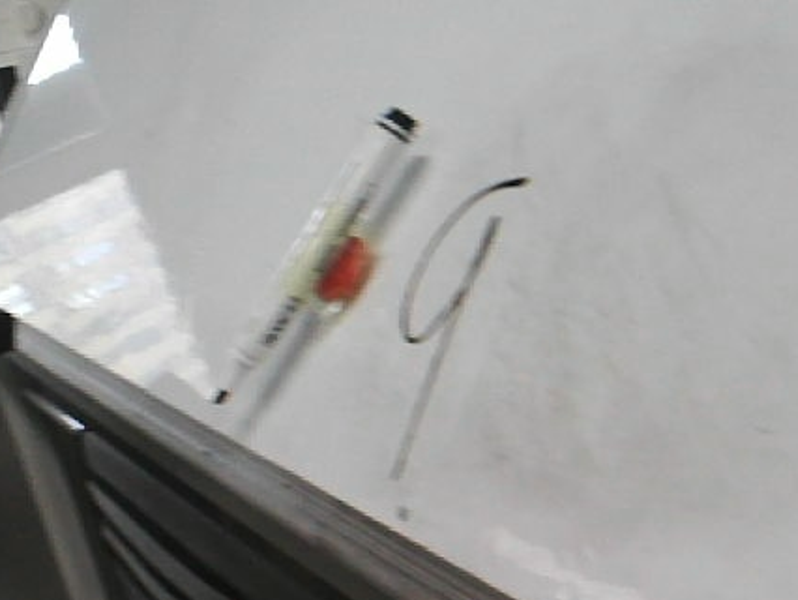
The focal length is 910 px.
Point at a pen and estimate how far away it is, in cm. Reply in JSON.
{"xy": [321, 250], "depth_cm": 37.3}
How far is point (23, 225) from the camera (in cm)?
68.2
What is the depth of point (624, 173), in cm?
29.5
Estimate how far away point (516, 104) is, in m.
0.341
